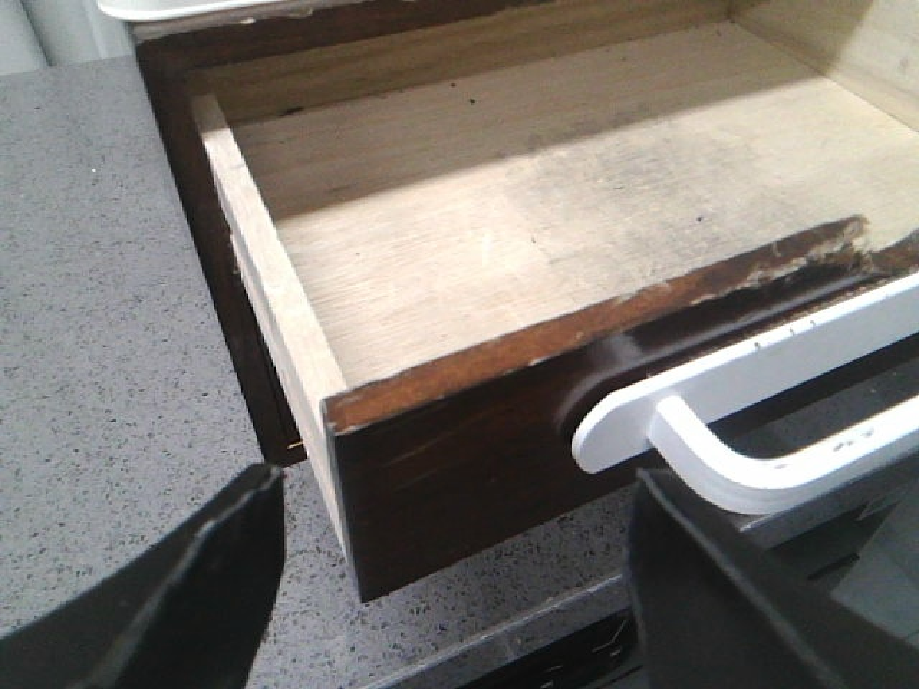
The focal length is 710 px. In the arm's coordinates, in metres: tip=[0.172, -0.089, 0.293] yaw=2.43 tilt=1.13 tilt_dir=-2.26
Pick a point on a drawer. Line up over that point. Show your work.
Drawer: pixel (496, 214)
Where the gripper would land: (459, 681)
Error right in the picture ≈ 0.014 m
Error up in the picture ≈ 0.177 m
Picture right, in the arm's axes = (cos(yaw), sin(yaw)) = (cos(2.43), sin(2.43)) = (-0.757, 0.653)
Picture up, in the arm's axes = (-sin(yaw), cos(yaw)) = (-0.653, -0.757)
Move = error right × picture right + error up × picture up = 0.014 × (-0.757, 0.653) + 0.177 × (-0.653, -0.757) = (-0.126, -0.125) m
New position = tip + move = (0.172, -0.089) + (-0.126, -0.125) = (0.046, -0.214) m
Distance to move = √((-0.126)² + (-0.125)²) = 0.177 m
Lined up before moving (within 0.02 m)? 0.177 ≥ 0.02, so no
